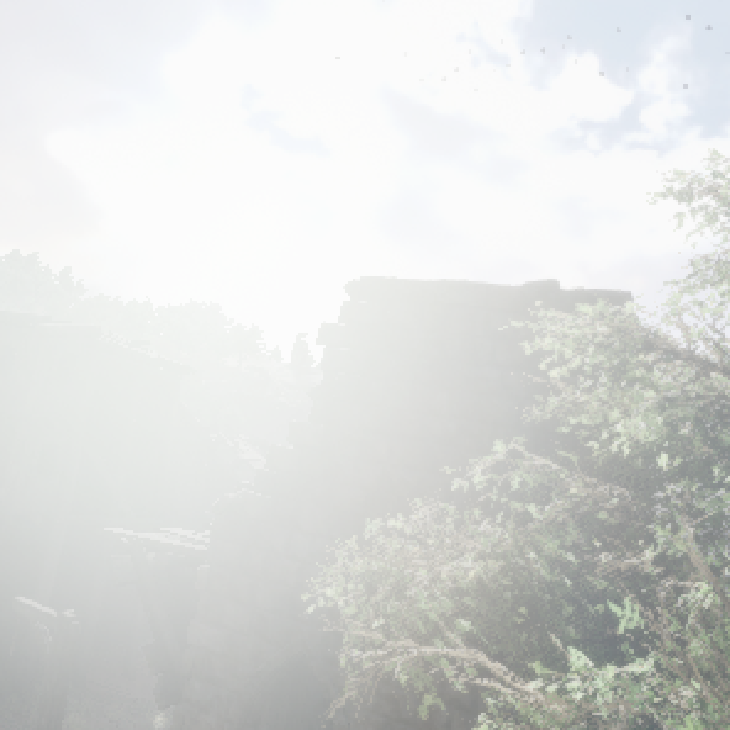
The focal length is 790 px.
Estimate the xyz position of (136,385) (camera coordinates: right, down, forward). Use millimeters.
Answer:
(-7998, 704, 26898)

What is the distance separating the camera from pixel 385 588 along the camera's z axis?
671 centimetres

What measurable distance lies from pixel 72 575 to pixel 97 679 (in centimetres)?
338

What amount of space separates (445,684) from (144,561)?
558cm

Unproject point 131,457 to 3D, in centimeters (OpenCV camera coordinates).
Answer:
(-910, 349, 3029)

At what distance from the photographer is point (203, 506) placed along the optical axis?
37.8 m

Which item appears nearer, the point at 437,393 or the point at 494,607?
the point at 494,607

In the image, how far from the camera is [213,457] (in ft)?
124

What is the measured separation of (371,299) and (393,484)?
113 inches

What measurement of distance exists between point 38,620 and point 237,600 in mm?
3202

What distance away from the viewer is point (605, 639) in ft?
20.6

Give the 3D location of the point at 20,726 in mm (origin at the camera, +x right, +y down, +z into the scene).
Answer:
(-9251, 9447, 21563)

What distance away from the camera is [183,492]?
109ft

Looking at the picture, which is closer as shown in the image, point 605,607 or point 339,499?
point 605,607

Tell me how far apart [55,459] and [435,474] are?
16.0m

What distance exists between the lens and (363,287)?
13003 mm

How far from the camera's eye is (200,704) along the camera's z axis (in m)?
13.0

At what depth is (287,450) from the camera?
514 inches

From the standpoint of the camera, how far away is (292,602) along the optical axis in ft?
41.8

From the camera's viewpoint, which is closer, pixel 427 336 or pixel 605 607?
pixel 605 607

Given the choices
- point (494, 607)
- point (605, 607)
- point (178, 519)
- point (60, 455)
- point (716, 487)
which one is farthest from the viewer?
point (178, 519)

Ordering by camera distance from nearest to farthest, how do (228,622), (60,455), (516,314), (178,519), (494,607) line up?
1. (494,607)
2. (516,314)
3. (228,622)
4. (60,455)
5. (178,519)

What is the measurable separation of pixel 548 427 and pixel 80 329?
1730 cm
